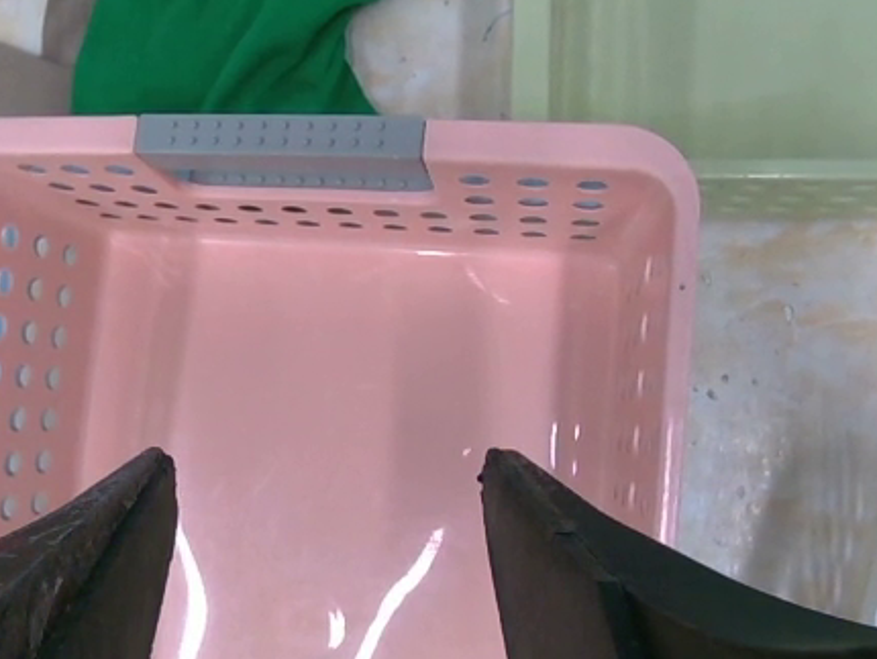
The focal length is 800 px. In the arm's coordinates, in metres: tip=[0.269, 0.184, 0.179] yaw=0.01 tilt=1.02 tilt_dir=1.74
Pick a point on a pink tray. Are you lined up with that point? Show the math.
Pink tray: pixel (374, 372)
Spot straight below the gripper: (433, 462)
Error right in the image ~ -0.021 m
Error up in the image ~ 0.031 m
Image right, in the arm's axes = (cos(yaw), sin(yaw)) = (cos(0.01), sin(0.01)) = (1.000, 0.010)
Image up, in the arm's axes = (-sin(yaw), cos(yaw)) = (-0.010, 1.000)
Move = error right * image right + error up * image up = -0.021 * (1.000, 0.010) + 0.031 * (-0.010, 1.000) = (-0.021, 0.031) m
New position = tip + move = (0.269, 0.184) + (-0.021, 0.031) = (0.248, 0.215) m
Length of the move = sqrt((-0.021)**2 + 0.031**2) = 0.037 m
Lined up (within 0.02 m)? 0.037 >= 0.02, so no
